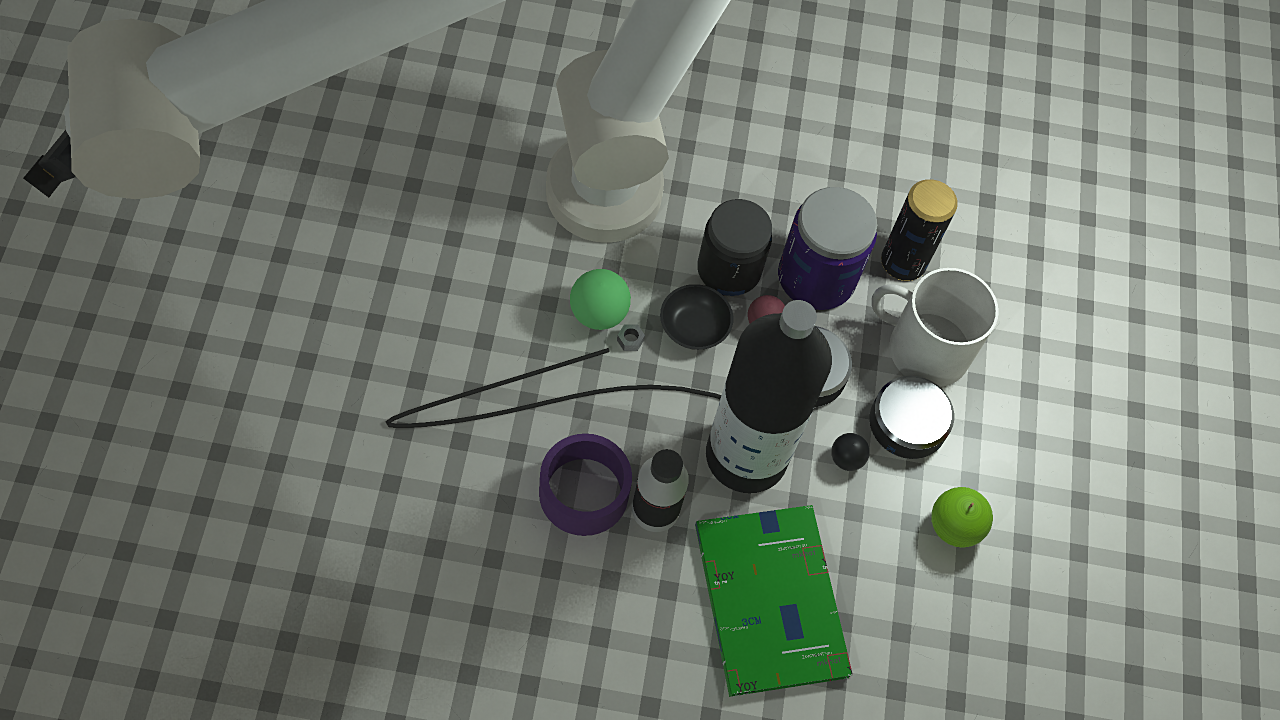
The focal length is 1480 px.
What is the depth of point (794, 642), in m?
1.457
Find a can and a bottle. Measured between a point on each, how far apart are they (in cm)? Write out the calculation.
Can: pixel (911, 417), depth ≈ 155.2 cm
Bottle: pixel (660, 491), depth ≈ 142.5 cm
Gap in the image plane ≈ 27.3 cm
Depth gap = 155.2 - 142.5 = 12.7 cm
Distance = √(gap in the image plane² + depth gap²) = √(27.3² + 12.7²) = 30.1 cm
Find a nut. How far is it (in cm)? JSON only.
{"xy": [630, 330], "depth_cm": 160.0}
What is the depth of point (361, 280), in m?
1.610
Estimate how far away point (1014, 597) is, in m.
1.509
